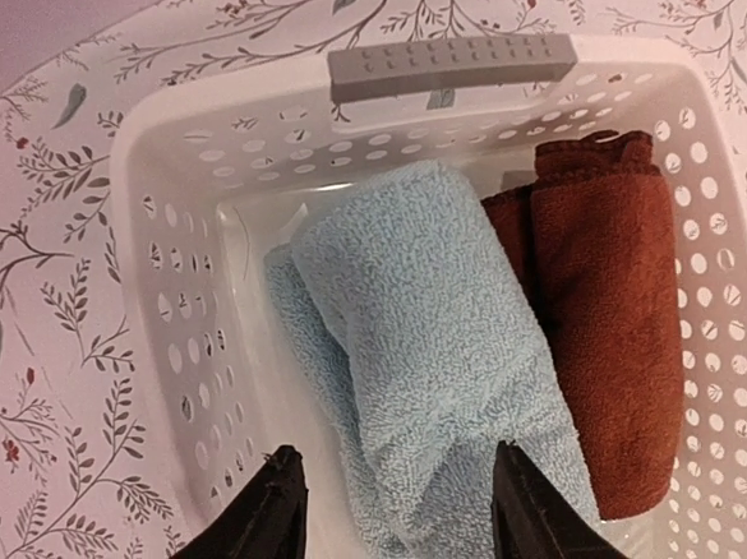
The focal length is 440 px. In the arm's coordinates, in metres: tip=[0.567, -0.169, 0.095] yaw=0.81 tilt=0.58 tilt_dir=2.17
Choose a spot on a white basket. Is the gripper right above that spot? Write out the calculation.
White basket: at (225, 157)
Going straight down, the gripper lands at: (386, 429)
Error right in the picture ≈ -0.055 m
Error up in the picture ≈ 0.087 m
Picture right, in the arm's axes = (cos(yaw), sin(yaw)) = (cos(0.81), sin(0.81)) = (0.689, 0.724)
Picture up, in the arm's axes = (-sin(yaw), cos(yaw)) = (-0.724, 0.689)
Move = error right × picture right + error up × picture up = -0.055 × (0.689, 0.724) + 0.087 × (-0.724, 0.689) = (-0.101, 0.020) m
Target = tip + move = (0.567, -0.169) + (-0.101, 0.020) = (0.466, -0.149) m
Length of the move = √((-0.101)² + 0.020²) = 0.103 m
Lined up (within 0.02 m)? 0.103 ≥ 0.02, so no
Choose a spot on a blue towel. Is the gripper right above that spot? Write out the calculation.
Blue towel: at (406, 275)
Going straight down, the gripper lands at: (386, 429)
Error right in the picture ≈ 0.006 m
Error up in the picture ≈ 0.047 m
Picture right, in the arm's axes = (cos(yaw), sin(yaw)) = (cos(0.81), sin(0.81)) = (0.689, 0.724)
Picture up, in the arm's axes = (-sin(yaw), cos(yaw)) = (-0.724, 0.689)
Move = error right × picture right + error up × picture up = 0.006 × (0.689, 0.724) + 0.047 × (-0.724, 0.689) = (-0.030, 0.037) m
Target = tip + move = (0.567, -0.169) + (-0.030, 0.037) = (0.537, -0.132) m
Length of the move = √((-0.030)² + 0.037²) = 0.048 m
Lined up (within 0.02 m)? 0.048 ≥ 0.02, so no
